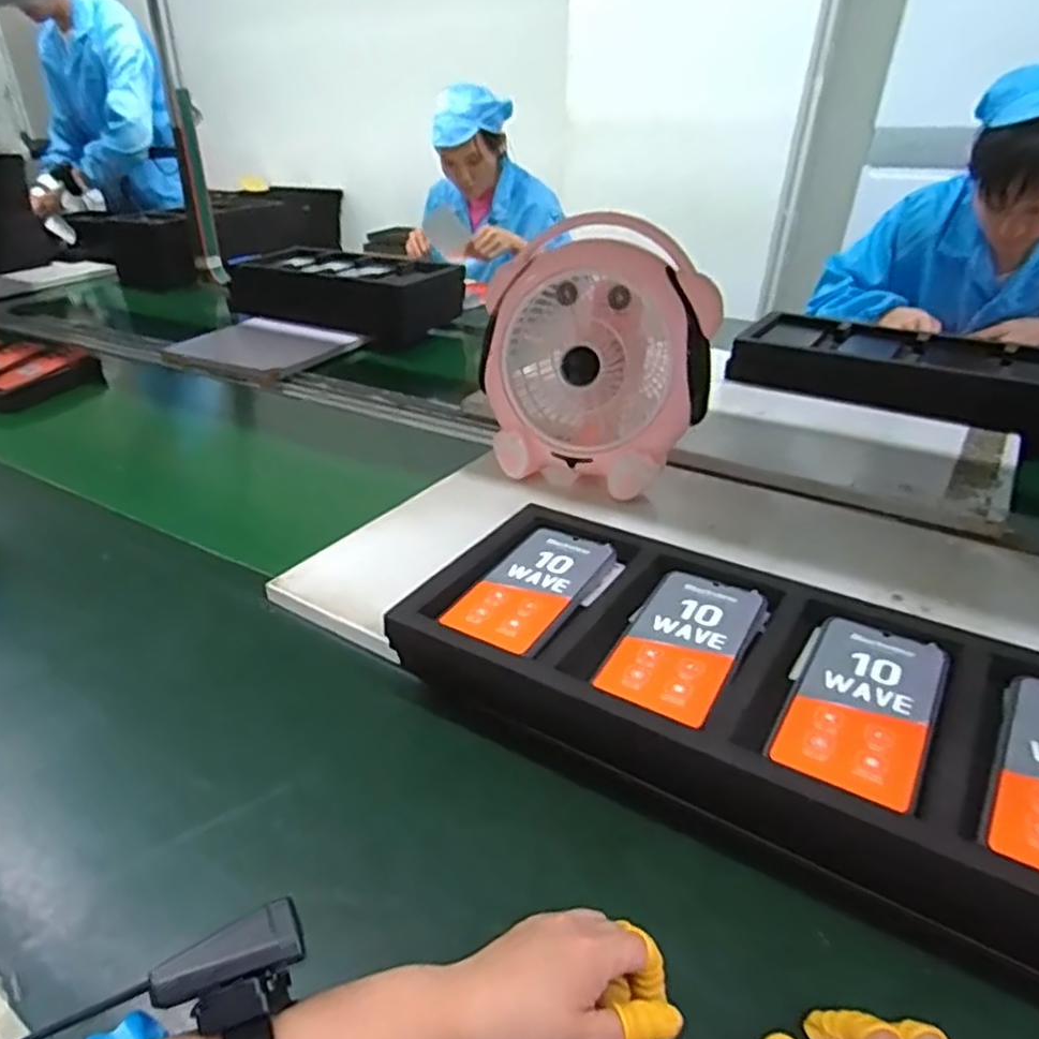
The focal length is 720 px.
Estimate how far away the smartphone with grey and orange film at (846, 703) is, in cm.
46.2
